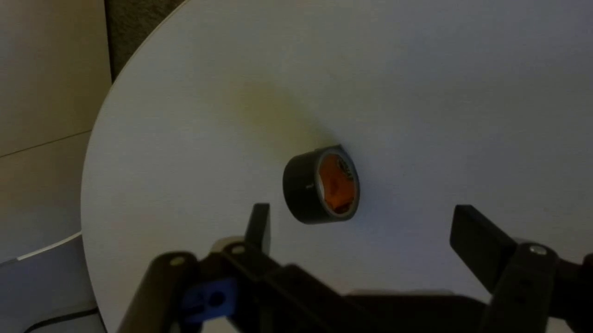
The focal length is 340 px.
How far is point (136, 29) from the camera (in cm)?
153.8
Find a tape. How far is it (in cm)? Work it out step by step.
Location: (316, 187)
Edges: (316, 150), (325, 223)
Size in pixels = sqrt((325 - 316)^2 + (223 - 150)^2) = 74 px
True size: about 4.5 cm
Distance = focal length * true size / size in pixels = 340 * 4.5 / 74 = 20.7 cm
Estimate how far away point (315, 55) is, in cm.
21.4
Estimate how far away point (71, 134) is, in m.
1.62
